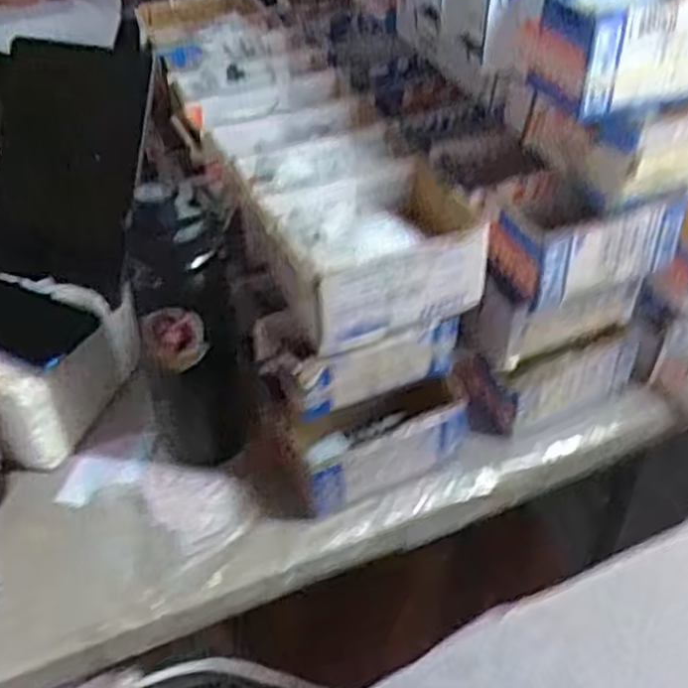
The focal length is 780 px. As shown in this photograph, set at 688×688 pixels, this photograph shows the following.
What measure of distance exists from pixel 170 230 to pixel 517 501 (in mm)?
422

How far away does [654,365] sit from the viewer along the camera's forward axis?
2.592 ft

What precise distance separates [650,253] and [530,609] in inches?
13.67

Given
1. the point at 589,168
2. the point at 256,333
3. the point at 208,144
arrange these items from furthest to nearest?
the point at 208,144
the point at 256,333
the point at 589,168

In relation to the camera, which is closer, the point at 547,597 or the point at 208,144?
the point at 547,597

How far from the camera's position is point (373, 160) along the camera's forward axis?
727 mm

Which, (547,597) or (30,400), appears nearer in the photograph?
(547,597)

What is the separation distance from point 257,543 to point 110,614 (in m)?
0.13

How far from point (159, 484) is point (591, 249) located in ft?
1.49

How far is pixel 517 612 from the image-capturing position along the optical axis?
1.676ft

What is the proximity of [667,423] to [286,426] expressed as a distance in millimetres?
401

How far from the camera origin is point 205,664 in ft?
2.44

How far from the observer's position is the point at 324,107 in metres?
0.81

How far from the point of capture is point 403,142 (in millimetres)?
740

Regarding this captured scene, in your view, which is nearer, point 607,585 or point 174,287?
point 607,585

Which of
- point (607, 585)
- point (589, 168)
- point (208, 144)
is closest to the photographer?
point (607, 585)

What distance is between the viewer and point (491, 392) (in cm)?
75.6

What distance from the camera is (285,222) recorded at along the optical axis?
688 millimetres

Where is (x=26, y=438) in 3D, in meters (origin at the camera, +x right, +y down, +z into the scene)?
(-0.297, 0.088, 0.745)

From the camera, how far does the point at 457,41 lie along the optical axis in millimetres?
721

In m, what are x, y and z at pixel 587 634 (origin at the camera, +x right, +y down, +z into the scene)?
(0.152, 0.181, 0.484)

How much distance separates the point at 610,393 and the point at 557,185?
235 millimetres

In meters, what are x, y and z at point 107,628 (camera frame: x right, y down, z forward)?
(-0.192, 0.231, 0.648)
